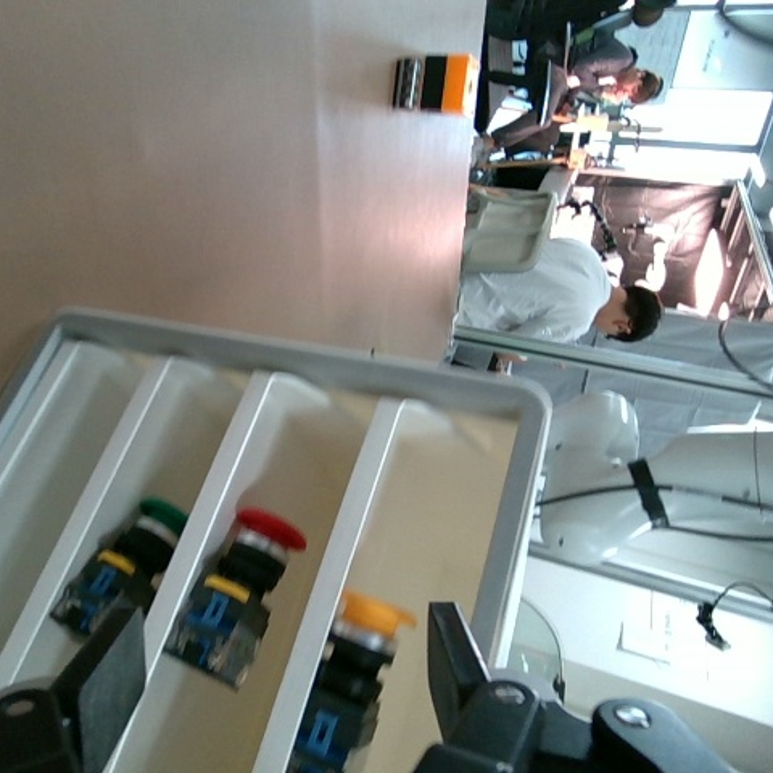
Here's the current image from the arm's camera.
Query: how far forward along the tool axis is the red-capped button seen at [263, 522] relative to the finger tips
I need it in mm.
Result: 134 millimetres.
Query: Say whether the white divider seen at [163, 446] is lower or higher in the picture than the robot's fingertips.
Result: Higher.
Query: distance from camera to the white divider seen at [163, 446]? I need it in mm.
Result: 345 millimetres.
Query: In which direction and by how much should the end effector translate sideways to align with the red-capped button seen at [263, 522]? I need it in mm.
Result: Left 20 millimetres.
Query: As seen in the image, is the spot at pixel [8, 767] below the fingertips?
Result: Yes.
